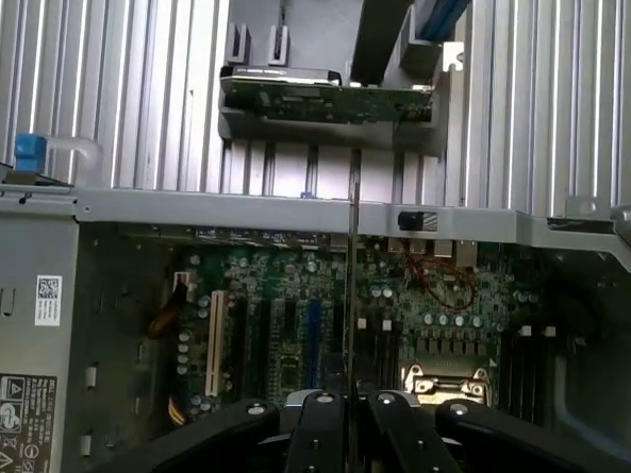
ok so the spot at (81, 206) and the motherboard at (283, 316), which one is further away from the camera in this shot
the motherboard at (283, 316)
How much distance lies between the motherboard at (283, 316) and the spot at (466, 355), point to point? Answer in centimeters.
I'd say 15.9 centimeters.
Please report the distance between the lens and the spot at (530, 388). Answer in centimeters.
Depth: 34.9 centimeters.
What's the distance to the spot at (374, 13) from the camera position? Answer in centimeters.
The depth is 27.5 centimeters.
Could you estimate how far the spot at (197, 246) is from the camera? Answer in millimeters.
About 358 millimeters from the camera.
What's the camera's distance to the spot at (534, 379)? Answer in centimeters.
Close to 35.0 centimeters.
